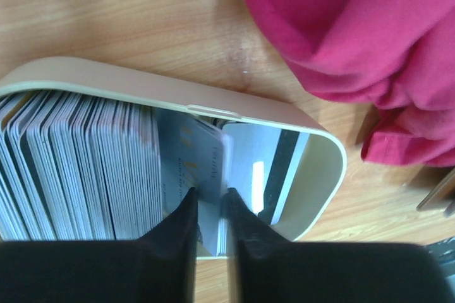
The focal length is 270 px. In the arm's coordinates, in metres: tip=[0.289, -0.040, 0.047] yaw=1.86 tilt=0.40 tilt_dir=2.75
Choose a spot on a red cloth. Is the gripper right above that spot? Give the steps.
Red cloth: at (383, 53)
Spot straight below the gripper: (201, 151)
Offset right in the image ~ 0.057 m
Offset up in the image ~ 0.075 m
Image right, in the arm's axes = (cos(yaw), sin(yaw)) = (cos(1.86), sin(1.86)) = (-0.285, 0.958)
Image up, in the arm's axes = (-sin(yaw), cos(yaw)) = (-0.958, -0.285)
Move = offset right * image right + offset up * image up = 0.057 * (-0.285, 0.958) + 0.075 * (-0.958, -0.285) = (-0.088, 0.033) m
Target = tip + move = (0.289, -0.040) + (-0.088, 0.033) = (0.201, -0.007) m
Distance to move = sqrt((-0.088)**2 + 0.033**2) = 0.094 m
Lined up (within 0.02 m)? 0.094 >= 0.02, so no
